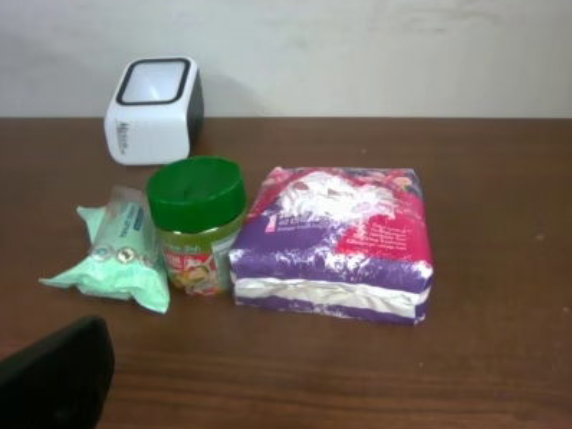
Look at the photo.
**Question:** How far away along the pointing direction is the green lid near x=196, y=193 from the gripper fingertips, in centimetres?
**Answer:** 20.2 cm

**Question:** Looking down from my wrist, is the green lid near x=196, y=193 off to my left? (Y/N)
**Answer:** Y

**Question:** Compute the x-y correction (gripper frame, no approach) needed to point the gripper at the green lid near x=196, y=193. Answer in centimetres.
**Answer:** left by 9.7 cm and down by 7.1 cm

